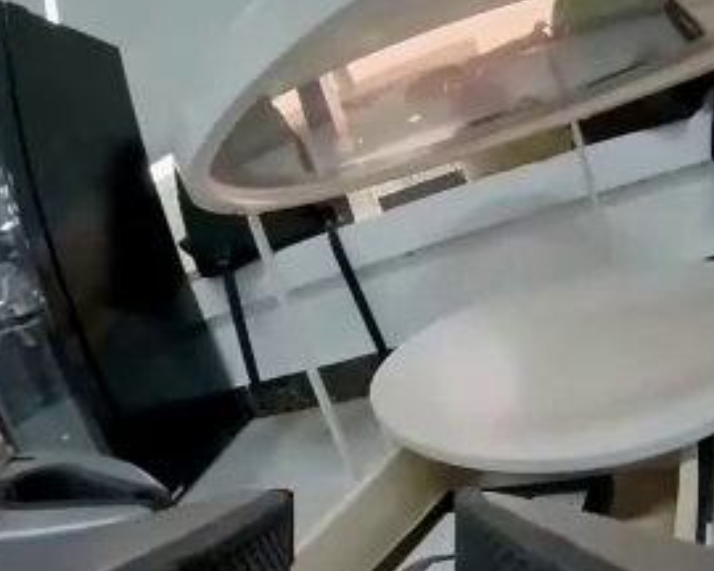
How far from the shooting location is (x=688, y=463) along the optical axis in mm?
199

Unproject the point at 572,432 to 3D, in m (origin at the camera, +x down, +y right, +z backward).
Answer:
(0.096, 0.140, -0.233)

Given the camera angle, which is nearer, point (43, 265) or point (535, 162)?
point (43, 265)

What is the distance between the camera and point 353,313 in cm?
90.0

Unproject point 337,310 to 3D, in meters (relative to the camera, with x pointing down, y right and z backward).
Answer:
(0.057, -0.045, -0.908)

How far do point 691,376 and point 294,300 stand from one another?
0.798 metres

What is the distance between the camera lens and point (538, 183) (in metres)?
0.732

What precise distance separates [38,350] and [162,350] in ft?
0.846

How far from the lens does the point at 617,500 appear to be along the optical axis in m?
0.263

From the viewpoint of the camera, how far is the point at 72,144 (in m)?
0.723

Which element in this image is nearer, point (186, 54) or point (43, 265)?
point (43, 265)

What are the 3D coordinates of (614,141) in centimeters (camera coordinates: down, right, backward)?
(-28.4, 49.8, -67.6)

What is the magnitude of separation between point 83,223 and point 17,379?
349 millimetres

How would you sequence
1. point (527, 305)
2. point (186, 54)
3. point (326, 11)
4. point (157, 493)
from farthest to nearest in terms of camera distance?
point (186, 54) → point (527, 305) → point (157, 493) → point (326, 11)

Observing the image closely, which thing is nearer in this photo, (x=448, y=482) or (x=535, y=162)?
(x=448, y=482)

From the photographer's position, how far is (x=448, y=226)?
31.39 inches

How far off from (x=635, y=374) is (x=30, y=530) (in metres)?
0.383

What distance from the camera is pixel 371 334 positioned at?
2.882 ft

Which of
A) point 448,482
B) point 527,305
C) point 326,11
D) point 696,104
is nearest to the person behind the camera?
point 326,11

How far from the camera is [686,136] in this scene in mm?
633

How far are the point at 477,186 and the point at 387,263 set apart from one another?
24.5cm

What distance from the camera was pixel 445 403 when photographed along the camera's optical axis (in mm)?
350

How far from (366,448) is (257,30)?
2.310 ft
